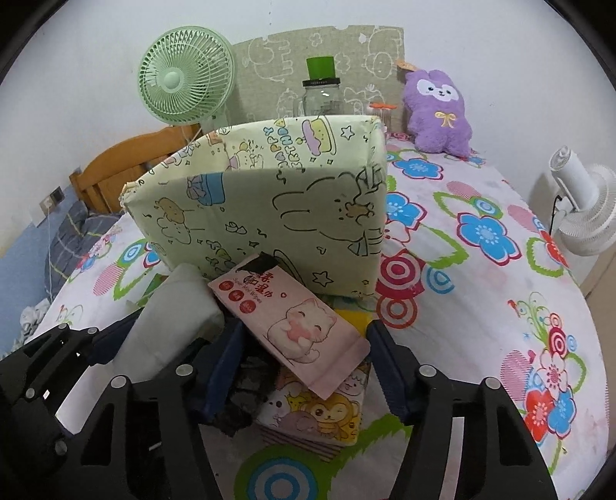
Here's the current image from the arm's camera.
the purple plush toy at 439,112 distance from viewpoint: 322 mm.
Euclidean the purple plush toy at 439,112–the crumpled black bag at 246,389: 492 mm.
the spot at pixel 223,402 or the crumpled black bag at 246,389 farther away: The crumpled black bag at 246,389.
